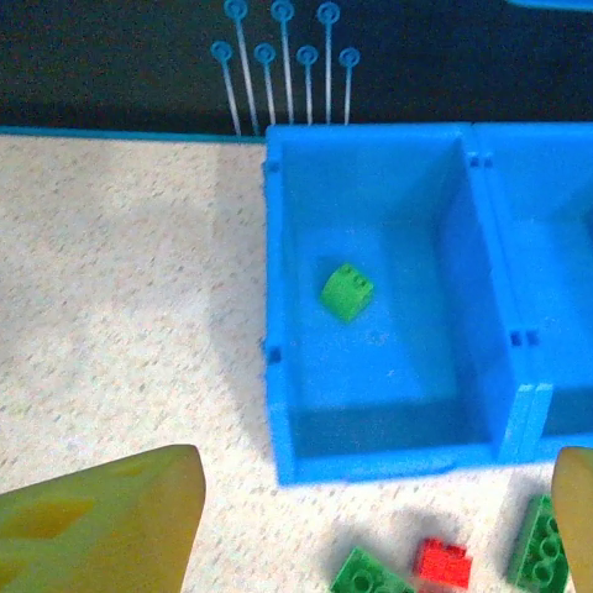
To check whether a tray fits between them, you run a ruler from the green lego at [346, 295] toward the red lego at [441, 565]. Which way in the picture does it point, right or left?

Right.

Without any mirroring error, which side of the gripper does the red lego at [441, 565] show up on in the camera image, right or left?

Right.

